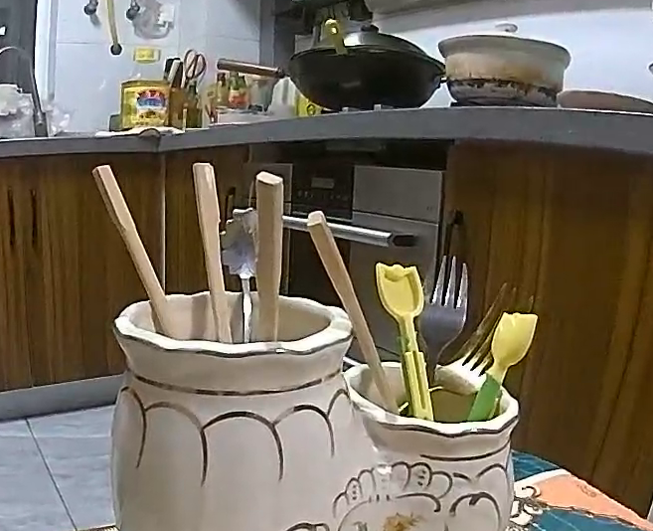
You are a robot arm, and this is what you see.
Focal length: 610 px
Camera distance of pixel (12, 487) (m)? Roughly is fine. about 1.17 m
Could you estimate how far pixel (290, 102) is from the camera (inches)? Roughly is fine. about 77 in
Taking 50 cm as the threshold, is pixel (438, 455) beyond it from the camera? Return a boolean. false
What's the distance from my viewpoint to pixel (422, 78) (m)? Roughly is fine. about 1.30 m
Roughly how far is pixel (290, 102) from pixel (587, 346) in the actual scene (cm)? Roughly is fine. about 148 cm
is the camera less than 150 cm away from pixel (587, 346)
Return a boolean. true
